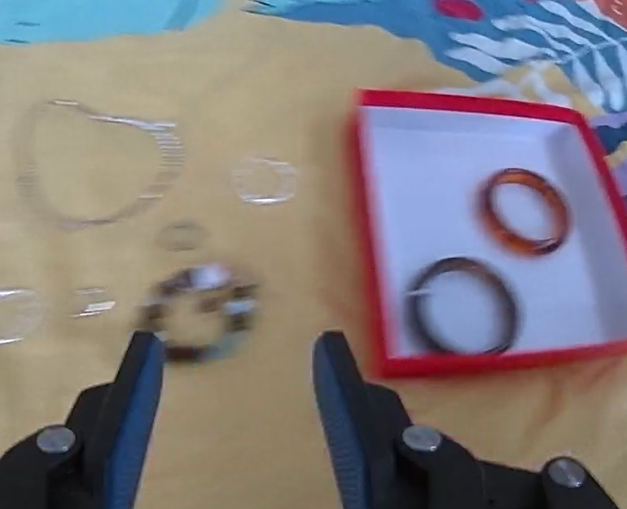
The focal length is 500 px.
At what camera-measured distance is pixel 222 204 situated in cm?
33.7

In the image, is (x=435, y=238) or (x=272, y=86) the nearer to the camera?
(x=435, y=238)

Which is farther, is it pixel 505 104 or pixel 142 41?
pixel 142 41

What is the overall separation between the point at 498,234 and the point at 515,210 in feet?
0.111

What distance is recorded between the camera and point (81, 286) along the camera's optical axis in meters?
0.290

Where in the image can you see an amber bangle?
(523, 209)

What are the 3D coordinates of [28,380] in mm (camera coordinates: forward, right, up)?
(250, -162, -77)

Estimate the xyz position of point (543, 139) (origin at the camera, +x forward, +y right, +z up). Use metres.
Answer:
(0.400, 0.206, 0.096)

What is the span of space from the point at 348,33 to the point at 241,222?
0.243 metres

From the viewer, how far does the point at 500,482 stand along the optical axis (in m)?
0.077

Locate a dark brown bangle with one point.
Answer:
[463,306]

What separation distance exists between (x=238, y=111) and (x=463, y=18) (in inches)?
11.87

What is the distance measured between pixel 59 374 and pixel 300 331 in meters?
0.144

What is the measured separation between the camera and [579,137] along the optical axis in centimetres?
38.0

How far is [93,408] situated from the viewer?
0.084 metres

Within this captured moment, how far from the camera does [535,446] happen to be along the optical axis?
268 millimetres

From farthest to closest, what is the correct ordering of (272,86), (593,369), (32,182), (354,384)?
(272,86), (32,182), (593,369), (354,384)

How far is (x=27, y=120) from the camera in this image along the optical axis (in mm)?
357

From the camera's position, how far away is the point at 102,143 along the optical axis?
35.2cm
